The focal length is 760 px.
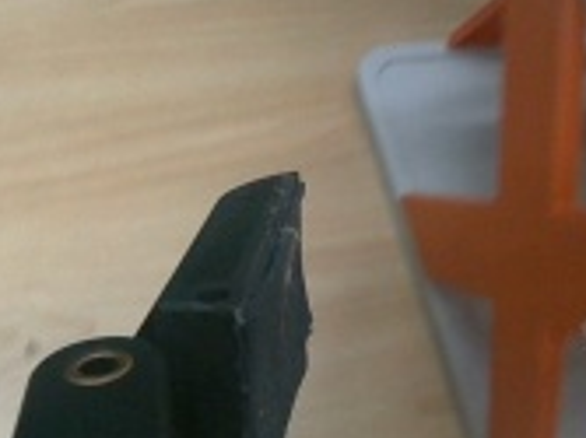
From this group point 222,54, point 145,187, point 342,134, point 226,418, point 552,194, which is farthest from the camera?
point 222,54

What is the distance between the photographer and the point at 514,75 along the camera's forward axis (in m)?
0.190

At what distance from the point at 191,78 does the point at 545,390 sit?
0.215 metres

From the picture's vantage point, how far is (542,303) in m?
0.195

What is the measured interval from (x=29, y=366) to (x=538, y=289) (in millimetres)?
175

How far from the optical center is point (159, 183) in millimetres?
317

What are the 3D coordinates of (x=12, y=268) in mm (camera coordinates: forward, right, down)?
(293, -101, 18)

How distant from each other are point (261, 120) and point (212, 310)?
0.273 metres

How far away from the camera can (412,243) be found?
30.2 centimetres

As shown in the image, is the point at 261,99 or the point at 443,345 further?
the point at 261,99

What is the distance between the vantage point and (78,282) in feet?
0.956

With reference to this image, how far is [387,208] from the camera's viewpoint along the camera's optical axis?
31.8 centimetres

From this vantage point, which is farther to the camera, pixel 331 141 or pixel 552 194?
pixel 331 141

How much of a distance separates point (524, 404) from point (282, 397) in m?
0.148

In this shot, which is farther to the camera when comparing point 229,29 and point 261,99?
point 229,29

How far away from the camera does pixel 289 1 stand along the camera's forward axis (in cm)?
38.1

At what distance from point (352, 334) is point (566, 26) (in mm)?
155

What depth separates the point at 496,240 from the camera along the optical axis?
21.2 centimetres

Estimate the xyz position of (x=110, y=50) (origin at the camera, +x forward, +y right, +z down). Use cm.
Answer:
(35.5, -8.1, -7.6)

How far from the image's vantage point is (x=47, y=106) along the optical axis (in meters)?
0.335

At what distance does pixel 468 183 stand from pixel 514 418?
0.119 metres

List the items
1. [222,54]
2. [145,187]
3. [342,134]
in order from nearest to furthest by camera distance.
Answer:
[145,187] → [342,134] → [222,54]

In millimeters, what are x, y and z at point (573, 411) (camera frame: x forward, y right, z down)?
(265, 101, 70)
